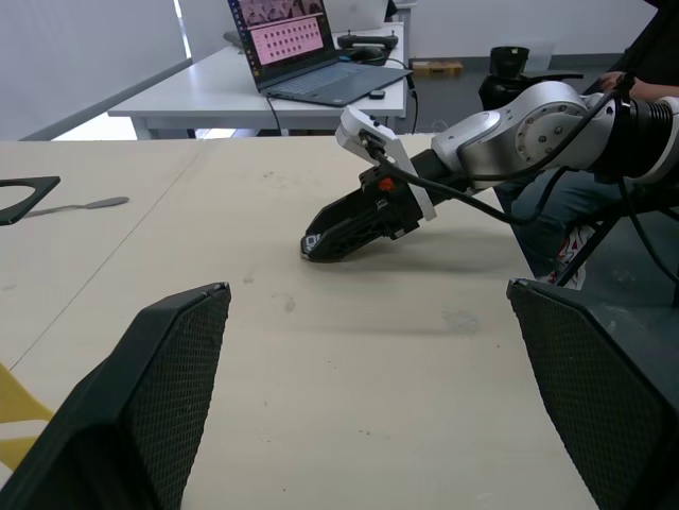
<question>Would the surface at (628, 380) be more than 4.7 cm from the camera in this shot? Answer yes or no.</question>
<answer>Yes.</answer>
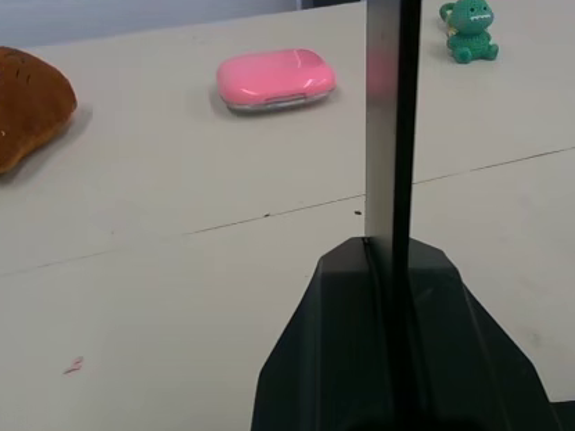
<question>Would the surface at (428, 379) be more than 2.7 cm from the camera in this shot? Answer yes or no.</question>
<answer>Yes.</answer>
